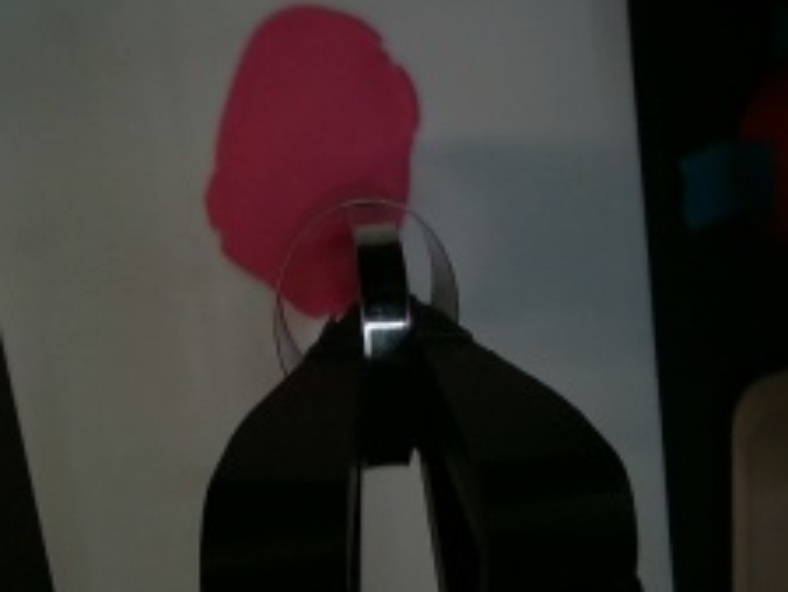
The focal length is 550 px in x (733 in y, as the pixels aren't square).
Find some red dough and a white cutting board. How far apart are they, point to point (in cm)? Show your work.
Red dough: at (320, 134), depth ≈ 22.3 cm
White cutting board: at (117, 345), depth ≈ 22.4 cm
Gap in the image plane ≈ 10.5 cm
Depth gap = 22.4 − 22.3 = 0.1 cm
Straight-line distance = √(gap in the image plane² + depth gap²) = √(10.5² + 0.1²) = 10.5 cm
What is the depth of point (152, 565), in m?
0.234
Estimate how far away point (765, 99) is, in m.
0.232
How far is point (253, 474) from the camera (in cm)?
7.6
